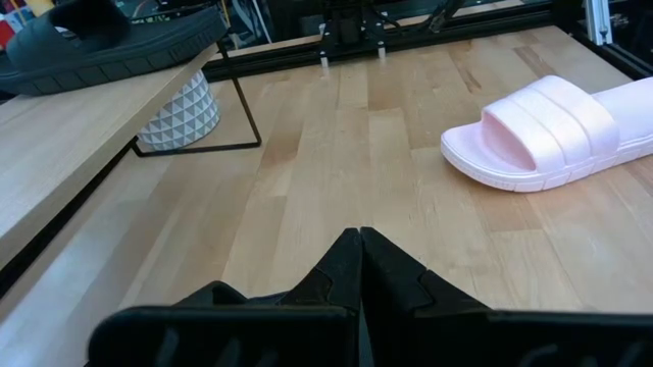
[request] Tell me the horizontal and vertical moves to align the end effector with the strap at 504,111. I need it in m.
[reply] 0.158 meters to the right; 0.016 meters up.
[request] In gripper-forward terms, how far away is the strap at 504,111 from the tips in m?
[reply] 0.228 meters.
